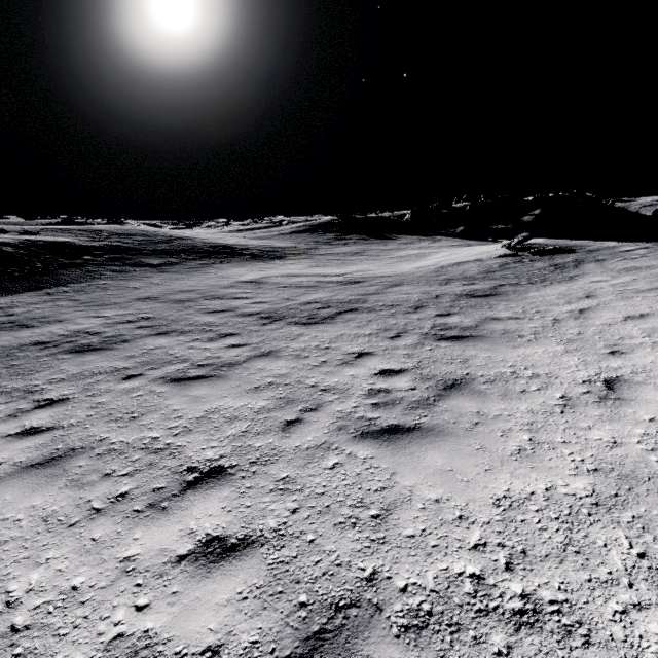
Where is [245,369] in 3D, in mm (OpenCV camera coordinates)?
(-1726, 837, 6777)

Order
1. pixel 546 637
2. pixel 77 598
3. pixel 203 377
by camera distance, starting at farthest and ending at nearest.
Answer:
1. pixel 203 377
2. pixel 77 598
3. pixel 546 637

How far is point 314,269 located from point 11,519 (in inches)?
690

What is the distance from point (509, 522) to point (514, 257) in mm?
15726

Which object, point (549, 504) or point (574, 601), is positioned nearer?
point (574, 601)

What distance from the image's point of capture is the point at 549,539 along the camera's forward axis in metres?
2.67

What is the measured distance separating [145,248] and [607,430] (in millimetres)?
27941

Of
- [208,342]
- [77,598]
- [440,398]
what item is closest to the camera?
[77,598]

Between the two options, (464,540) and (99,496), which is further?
(99,496)

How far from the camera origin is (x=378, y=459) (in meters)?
3.85

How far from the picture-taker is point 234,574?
2609 mm

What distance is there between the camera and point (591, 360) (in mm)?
5762

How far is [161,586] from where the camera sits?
2555 mm

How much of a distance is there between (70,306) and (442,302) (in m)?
14.1

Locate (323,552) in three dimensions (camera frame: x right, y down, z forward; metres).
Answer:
(-0.05, 1.86, 2.74)

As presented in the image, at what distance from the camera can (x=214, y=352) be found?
7.96 metres

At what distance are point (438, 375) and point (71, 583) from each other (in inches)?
209

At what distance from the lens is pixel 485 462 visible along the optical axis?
3670 millimetres

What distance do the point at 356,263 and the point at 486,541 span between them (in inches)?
786

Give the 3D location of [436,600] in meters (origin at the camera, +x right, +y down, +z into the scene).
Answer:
(0.76, 1.91, 2.31)

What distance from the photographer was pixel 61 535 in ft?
10.2

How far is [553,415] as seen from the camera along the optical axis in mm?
4383

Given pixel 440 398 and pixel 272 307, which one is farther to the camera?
pixel 272 307
